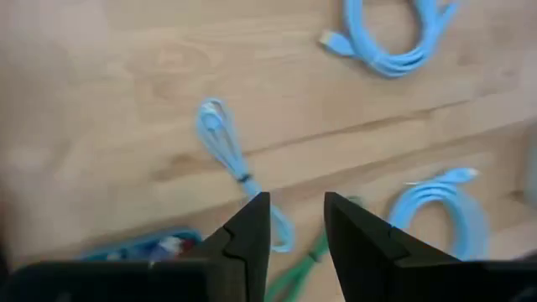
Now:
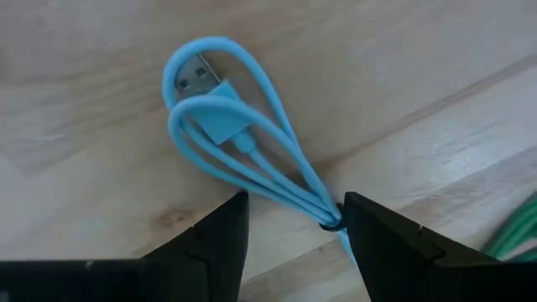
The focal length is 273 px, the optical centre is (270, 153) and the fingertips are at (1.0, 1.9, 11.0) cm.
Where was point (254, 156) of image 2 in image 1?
[220, 139]
